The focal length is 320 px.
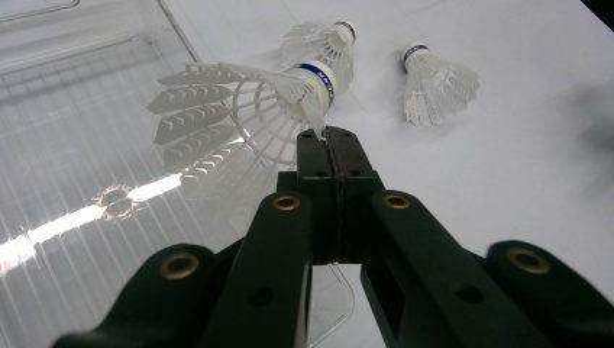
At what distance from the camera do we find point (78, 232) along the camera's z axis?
194 millimetres

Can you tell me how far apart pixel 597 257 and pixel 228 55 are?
374 millimetres

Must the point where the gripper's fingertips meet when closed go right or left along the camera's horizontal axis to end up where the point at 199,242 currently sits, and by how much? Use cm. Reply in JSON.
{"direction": "left", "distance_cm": 7.6}

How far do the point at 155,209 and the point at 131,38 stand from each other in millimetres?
145

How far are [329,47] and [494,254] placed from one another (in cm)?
26.1

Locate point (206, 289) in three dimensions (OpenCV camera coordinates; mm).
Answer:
(-18, 21, 57)

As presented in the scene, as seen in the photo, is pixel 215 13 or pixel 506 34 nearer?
pixel 215 13

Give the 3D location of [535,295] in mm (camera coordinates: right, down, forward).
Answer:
(39, 21, 54)

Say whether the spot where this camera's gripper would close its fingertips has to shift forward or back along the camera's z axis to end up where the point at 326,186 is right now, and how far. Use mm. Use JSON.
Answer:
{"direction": "back", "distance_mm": 18}

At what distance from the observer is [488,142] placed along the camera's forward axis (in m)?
0.300

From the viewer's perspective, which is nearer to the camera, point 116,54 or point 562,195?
point 116,54

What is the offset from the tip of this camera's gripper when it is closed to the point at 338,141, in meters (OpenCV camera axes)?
(0.006, -0.007, 0.006)

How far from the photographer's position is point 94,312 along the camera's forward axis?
181 mm

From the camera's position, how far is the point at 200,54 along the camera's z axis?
0.262 m

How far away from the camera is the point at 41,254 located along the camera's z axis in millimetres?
186

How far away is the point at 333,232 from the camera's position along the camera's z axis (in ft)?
0.293

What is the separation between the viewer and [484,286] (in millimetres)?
54

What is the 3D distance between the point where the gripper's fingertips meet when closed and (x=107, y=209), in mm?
167

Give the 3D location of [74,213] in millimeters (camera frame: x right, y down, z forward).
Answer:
(-147, 25, 197)

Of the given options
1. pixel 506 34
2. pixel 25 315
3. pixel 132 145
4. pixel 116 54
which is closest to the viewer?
pixel 25 315

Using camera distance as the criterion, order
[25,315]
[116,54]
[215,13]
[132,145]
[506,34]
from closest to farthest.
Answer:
[25,315] < [132,145] < [116,54] < [215,13] < [506,34]

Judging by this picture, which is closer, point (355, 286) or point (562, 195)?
point (355, 286)

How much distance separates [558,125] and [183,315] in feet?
1.338

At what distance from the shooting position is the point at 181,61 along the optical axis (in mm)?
254

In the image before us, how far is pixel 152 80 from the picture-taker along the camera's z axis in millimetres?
242

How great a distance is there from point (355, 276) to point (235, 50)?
0.210m

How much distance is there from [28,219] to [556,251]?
40.1 centimetres
